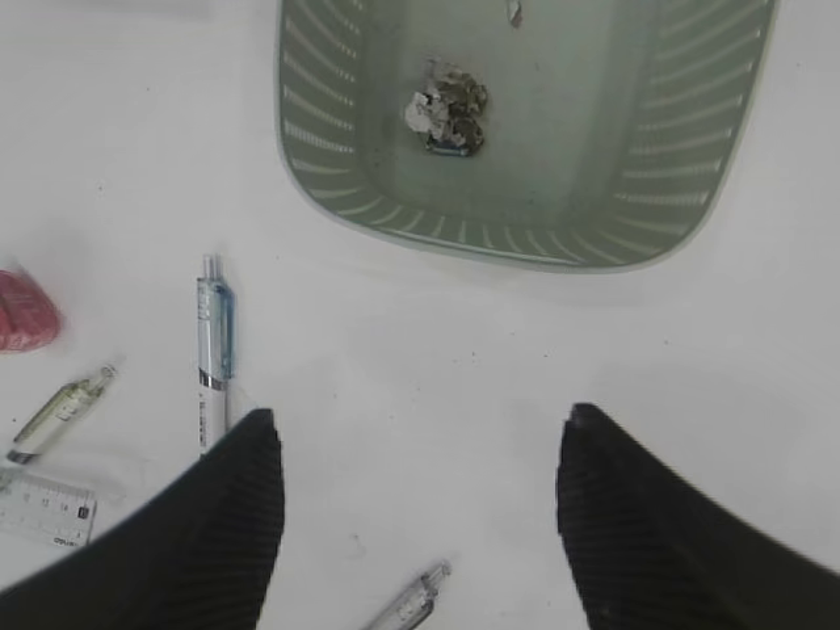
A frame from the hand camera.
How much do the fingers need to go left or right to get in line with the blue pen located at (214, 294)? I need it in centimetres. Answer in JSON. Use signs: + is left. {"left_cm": 9.2}
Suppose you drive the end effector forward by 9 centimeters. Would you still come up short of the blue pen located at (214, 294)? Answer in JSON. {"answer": true}
